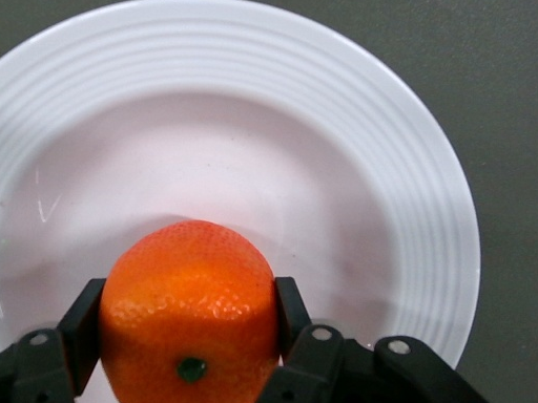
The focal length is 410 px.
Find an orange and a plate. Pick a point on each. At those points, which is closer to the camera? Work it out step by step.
Orange: pixel (188, 327), depth: about 12.0 cm
Plate: pixel (148, 113), depth: about 15.5 cm
Comparison: 12.0 < 15.5
Closer to the camera: orange
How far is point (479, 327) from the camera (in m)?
0.198
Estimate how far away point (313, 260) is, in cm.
17.5
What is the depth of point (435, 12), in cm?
16.7
